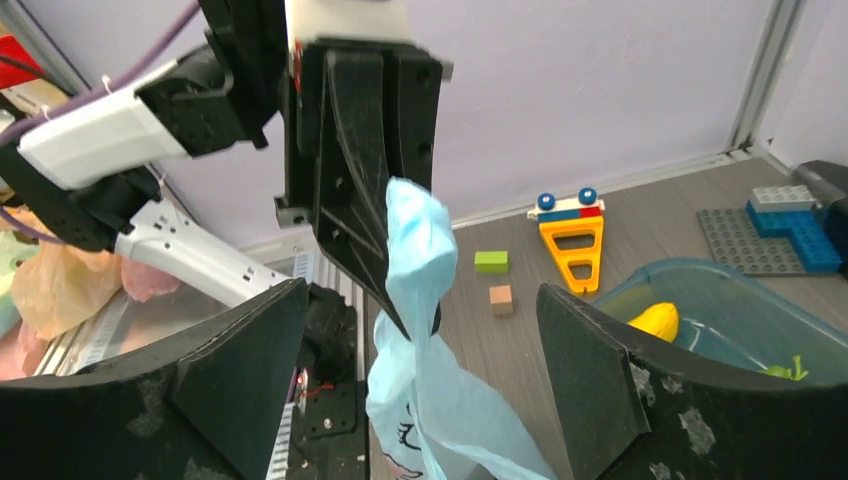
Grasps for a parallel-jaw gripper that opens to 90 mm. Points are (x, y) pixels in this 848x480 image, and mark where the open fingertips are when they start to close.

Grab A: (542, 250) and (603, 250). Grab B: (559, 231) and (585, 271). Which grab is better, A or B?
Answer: A

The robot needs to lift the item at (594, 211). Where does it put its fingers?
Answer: [[534, 247], [561, 248]]

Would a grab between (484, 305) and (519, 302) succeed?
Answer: Yes

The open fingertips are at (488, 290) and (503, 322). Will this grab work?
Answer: Yes

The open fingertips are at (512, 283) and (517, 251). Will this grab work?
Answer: No

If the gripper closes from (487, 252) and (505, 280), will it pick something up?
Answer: Yes

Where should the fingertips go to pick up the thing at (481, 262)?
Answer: [[493, 282], [500, 250]]

